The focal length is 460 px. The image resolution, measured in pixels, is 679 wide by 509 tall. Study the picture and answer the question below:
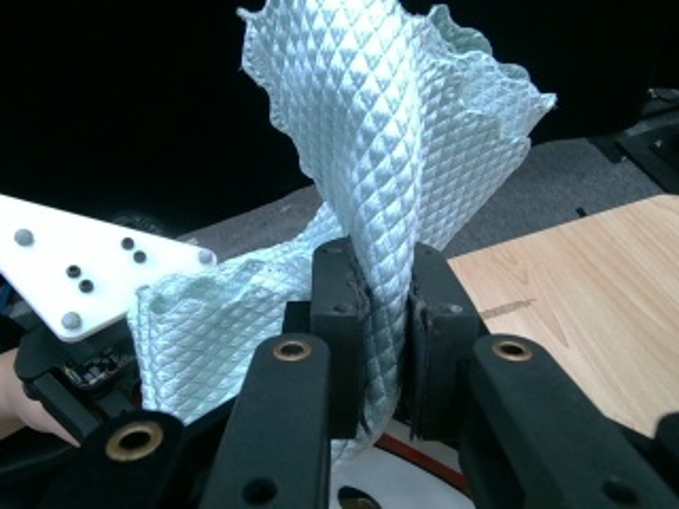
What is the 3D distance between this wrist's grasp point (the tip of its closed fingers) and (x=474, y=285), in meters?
0.36

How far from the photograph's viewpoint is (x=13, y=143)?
1009mm

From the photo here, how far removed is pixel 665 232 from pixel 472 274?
19.1 centimetres

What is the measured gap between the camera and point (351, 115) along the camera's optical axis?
0.08 metres

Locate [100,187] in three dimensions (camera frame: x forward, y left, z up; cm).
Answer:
(114.5, 59.7, 16.7)

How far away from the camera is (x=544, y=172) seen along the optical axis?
1.38m

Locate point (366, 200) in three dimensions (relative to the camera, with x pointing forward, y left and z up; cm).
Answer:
(8.4, -0.5, 1.0)

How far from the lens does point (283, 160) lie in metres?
1.21

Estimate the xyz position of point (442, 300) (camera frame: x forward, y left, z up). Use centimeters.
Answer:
(8.0, -1.8, -0.8)

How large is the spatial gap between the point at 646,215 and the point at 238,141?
0.91 meters

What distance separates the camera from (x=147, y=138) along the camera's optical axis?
1.08 meters

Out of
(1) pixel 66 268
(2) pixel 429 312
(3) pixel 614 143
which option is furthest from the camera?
(3) pixel 614 143

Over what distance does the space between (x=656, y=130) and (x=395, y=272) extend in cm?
165.5

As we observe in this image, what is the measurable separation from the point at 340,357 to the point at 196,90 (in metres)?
1.06

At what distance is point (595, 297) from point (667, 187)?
1.09 meters

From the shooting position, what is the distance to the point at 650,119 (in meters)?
1.44

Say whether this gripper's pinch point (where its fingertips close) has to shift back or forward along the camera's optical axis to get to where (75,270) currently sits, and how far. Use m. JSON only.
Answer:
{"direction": "forward", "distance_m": 0.045}

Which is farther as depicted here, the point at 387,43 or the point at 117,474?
the point at 387,43

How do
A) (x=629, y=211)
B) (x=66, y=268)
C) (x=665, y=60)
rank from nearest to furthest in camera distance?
(x=66, y=268) < (x=629, y=211) < (x=665, y=60)

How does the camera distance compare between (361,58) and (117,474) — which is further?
(361,58)

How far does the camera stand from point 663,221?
459 millimetres

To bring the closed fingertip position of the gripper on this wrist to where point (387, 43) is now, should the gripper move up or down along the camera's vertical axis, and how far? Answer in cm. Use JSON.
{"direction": "up", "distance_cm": 4.2}

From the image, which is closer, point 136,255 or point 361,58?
point 361,58

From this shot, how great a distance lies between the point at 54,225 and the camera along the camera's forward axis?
0.518 ft

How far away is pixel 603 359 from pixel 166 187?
107.6 centimetres

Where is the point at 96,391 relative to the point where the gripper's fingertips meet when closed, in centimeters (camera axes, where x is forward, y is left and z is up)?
(7.7, 10.9, -5.0)

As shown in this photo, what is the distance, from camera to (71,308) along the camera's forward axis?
152 mm
